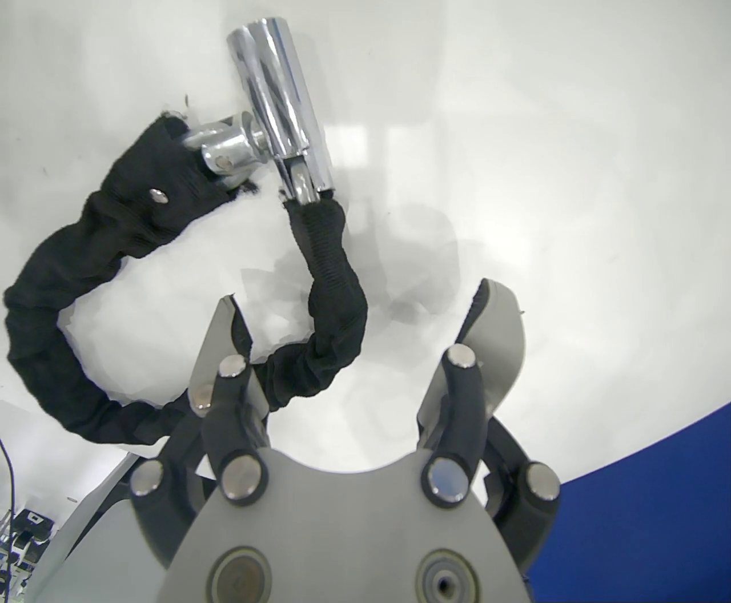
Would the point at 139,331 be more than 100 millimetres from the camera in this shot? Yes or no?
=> Yes.
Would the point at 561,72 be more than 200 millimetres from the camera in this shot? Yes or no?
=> No.
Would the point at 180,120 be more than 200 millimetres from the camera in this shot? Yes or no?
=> No.
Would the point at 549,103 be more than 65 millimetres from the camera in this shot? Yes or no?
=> Yes.
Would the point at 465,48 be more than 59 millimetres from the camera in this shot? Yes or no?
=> Yes.
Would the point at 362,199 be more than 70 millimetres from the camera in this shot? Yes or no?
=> Yes.
